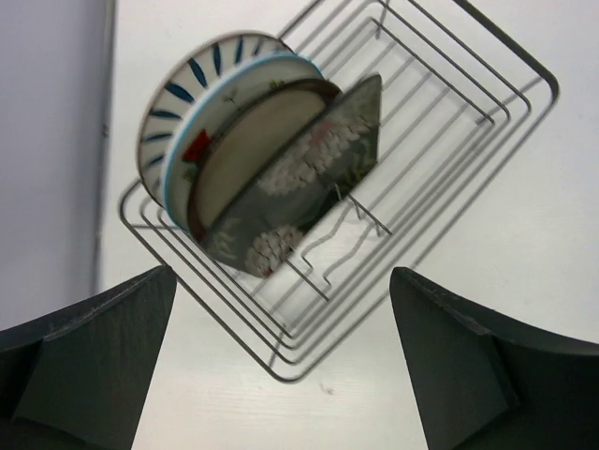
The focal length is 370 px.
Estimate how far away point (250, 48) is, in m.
0.33
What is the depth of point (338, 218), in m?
0.46
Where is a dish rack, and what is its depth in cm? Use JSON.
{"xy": [456, 116], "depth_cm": 46.9}
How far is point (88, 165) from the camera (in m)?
0.49
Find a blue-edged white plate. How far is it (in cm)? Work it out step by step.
Location: (211, 61)
Endpoints: (138, 169), (256, 32)
Size in pixels = sqrt((256 - 138)^2 + (169 - 32)^2) = 181 px
Actual size: about 15.7 cm
Depth = focal length * actual size / size in pixels = 370 * 15.7 / 181 = 32.1 cm
